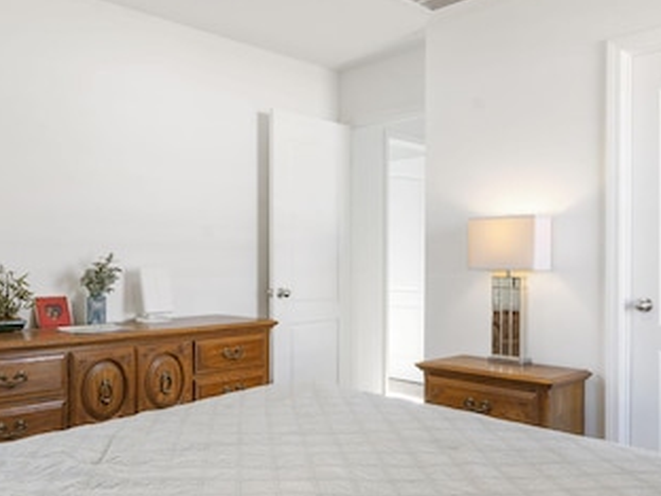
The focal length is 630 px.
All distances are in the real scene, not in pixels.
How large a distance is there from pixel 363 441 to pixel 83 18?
9.02ft

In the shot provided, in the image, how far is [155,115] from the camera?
357cm

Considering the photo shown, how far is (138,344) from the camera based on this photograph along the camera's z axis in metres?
2.86

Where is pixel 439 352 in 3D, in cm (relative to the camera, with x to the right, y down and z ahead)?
(62, 61, 375)

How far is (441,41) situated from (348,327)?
2061 mm

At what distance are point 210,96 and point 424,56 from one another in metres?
1.42

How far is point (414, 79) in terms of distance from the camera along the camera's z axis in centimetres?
431

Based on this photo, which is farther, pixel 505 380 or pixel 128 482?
pixel 505 380

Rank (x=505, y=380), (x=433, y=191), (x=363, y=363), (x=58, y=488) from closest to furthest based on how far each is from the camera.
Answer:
(x=58, y=488)
(x=505, y=380)
(x=433, y=191)
(x=363, y=363)

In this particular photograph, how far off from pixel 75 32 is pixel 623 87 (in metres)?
2.75

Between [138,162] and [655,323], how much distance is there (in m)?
2.74

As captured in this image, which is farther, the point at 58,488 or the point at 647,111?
the point at 647,111

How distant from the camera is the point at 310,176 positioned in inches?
169

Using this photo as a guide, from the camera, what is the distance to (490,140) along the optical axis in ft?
11.8

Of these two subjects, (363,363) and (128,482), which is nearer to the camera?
(128,482)

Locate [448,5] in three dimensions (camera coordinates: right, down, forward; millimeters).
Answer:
(624, -1328, 3554)

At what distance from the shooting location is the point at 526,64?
11.4ft

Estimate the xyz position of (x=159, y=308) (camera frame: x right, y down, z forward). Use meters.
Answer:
(-0.95, 0.33, 3.40)

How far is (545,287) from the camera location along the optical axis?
3.38 meters

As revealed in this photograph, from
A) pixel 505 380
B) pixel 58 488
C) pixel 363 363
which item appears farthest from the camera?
pixel 363 363

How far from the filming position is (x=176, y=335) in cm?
301

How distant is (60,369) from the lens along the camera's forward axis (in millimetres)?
2577

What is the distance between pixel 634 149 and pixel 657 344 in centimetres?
92
